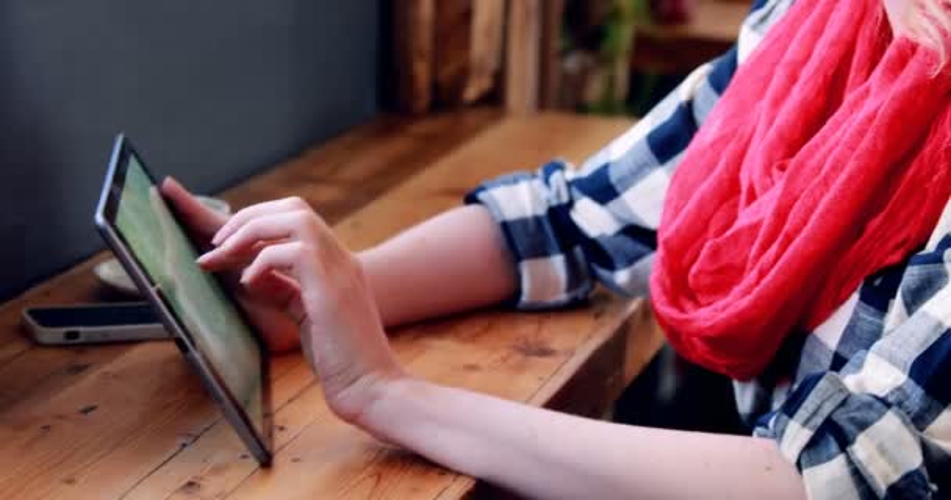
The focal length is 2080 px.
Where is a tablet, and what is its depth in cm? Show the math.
Location: (186, 297)
Endpoints: (111, 157), (268, 463)
Span in pixels = √((268 − 111)² + (463 − 157)²) = 344 px
True span ≈ 23.8 cm
Depth = focal length × true span ÷ span in pixels = 2080 × 23.8 ÷ 344 = 143.9 cm
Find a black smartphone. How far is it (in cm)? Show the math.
Location: (93, 324)
Endpoints: (25, 324), (160, 322)
Span in pixels = √((160 − 25)² + (324 − 322)²) = 135 px
True span ≈ 10.4 cm
Depth = focal length × true span ÷ span in pixels = 2080 × 10.4 ÷ 135 = 160.2 cm
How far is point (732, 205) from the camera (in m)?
1.520
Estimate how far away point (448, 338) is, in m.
1.647
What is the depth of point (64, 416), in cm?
148.9
